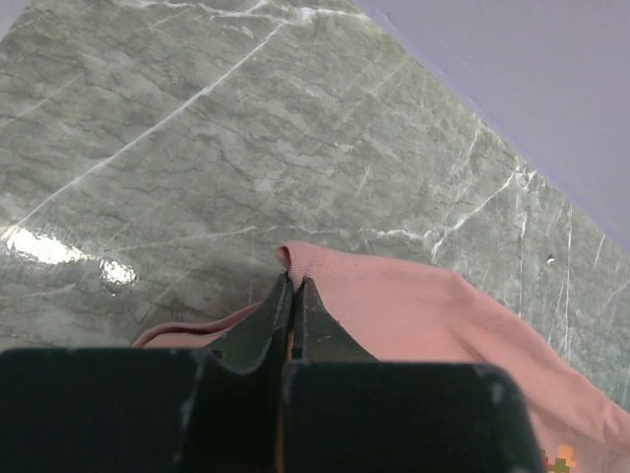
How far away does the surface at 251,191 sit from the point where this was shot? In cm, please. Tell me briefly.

About 25.3 cm.

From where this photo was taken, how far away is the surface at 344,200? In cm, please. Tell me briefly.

29.2 cm, roughly.

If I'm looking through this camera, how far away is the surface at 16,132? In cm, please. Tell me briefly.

About 18.9 cm from the camera.

